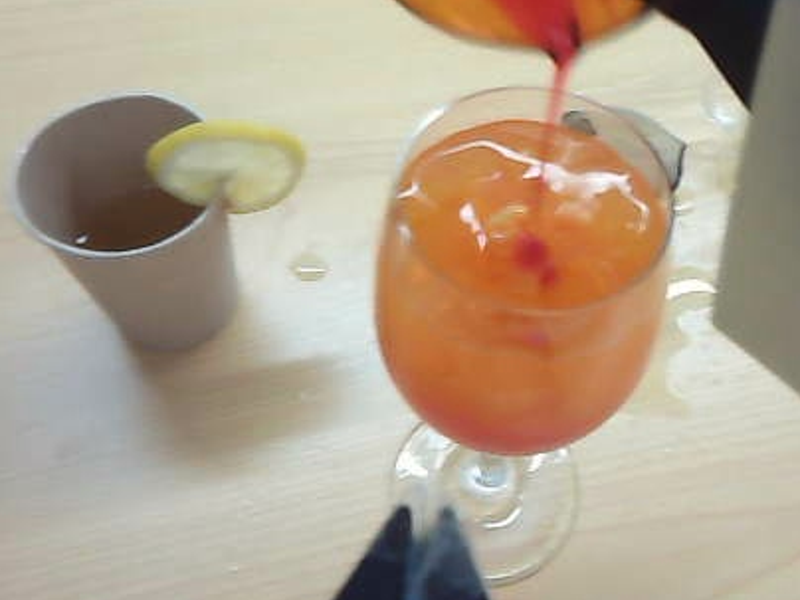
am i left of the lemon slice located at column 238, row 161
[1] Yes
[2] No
[2]
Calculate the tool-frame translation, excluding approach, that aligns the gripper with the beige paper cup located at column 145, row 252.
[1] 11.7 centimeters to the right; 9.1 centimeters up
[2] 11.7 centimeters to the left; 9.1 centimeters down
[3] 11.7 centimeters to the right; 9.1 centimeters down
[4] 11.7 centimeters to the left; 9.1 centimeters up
[2]
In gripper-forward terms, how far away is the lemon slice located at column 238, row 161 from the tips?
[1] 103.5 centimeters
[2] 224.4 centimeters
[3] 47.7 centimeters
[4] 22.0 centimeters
[4]
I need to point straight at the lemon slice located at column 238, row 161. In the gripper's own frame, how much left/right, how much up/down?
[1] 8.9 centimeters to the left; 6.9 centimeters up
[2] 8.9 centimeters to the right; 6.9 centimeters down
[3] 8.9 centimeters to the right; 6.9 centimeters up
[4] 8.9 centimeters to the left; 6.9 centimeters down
[4]
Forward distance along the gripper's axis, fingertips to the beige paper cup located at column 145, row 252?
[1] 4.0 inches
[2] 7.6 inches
[2]
